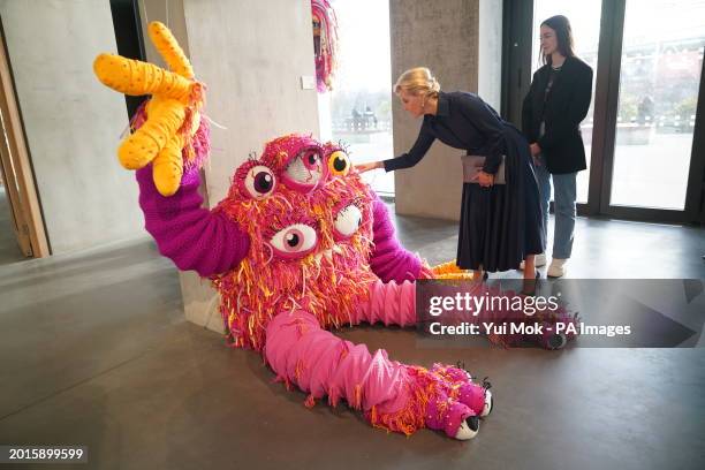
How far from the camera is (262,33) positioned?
2.26 meters

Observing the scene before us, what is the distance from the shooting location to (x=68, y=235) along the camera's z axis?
13.0 ft

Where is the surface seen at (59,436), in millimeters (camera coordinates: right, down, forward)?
(-970, 665, 1578)

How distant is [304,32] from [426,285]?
4.69 ft

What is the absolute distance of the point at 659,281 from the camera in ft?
8.27

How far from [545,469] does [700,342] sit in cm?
109

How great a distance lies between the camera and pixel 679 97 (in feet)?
11.7

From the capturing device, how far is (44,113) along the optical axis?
12.3 feet

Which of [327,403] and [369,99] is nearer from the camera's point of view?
[327,403]

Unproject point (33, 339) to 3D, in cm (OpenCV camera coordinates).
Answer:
(-157, 51, 235)

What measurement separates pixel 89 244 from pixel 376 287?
10.1 feet

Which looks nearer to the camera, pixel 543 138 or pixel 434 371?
pixel 434 371

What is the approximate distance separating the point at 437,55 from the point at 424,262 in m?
2.18

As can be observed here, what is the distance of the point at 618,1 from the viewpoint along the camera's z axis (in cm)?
357

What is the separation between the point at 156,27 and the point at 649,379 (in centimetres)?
203

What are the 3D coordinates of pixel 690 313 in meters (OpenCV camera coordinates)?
(1.52, 0.35, 2.14)

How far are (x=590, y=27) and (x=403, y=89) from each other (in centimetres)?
260

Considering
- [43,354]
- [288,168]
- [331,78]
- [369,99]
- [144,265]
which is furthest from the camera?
[369,99]

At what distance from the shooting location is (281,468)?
1.36m

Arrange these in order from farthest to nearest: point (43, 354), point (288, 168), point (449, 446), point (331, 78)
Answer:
point (331, 78), point (43, 354), point (288, 168), point (449, 446)

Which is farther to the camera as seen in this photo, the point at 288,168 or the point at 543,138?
the point at 543,138

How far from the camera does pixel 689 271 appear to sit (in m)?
2.65

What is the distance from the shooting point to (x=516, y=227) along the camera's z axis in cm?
214
